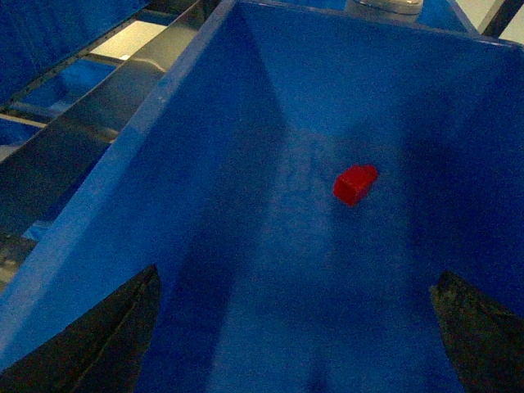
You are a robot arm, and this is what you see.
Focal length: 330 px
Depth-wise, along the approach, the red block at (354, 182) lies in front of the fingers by 28.5cm.
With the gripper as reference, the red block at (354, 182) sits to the right.
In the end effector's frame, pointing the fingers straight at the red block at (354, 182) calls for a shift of 9.4cm right and 10.9cm down.
